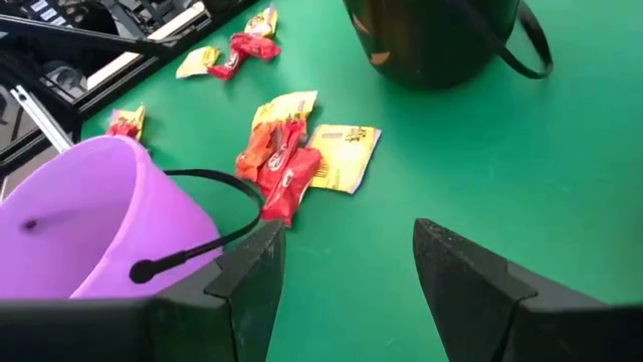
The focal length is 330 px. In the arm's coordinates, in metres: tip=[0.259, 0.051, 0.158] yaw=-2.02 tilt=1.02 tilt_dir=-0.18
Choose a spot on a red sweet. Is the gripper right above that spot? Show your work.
Red sweet: at (279, 207)
Where the gripper would land: (426, 322)
Error right in the picture ≈ -0.116 m
Error up in the picture ≈ 0.109 m
Picture right, in the arm's axes = (cos(yaw), sin(yaw)) = (cos(-2.02), sin(-2.02)) = (-0.434, -0.901)
Picture up, in the arm's axes = (-sin(yaw), cos(yaw)) = (0.901, -0.434)
Move = error right * picture right + error up * picture up = -0.116 * (-0.434, -0.901) + 0.109 * (0.901, -0.434) = (0.149, 0.057) m
Target = tip + move = (0.259, 0.051) + (0.149, 0.057) = (0.408, 0.108) m
Length of the move = sqrt(0.149^2 + 0.057^2) = 0.160 m
Lined up (within 0.02 m)? 0.160 >= 0.02, so no
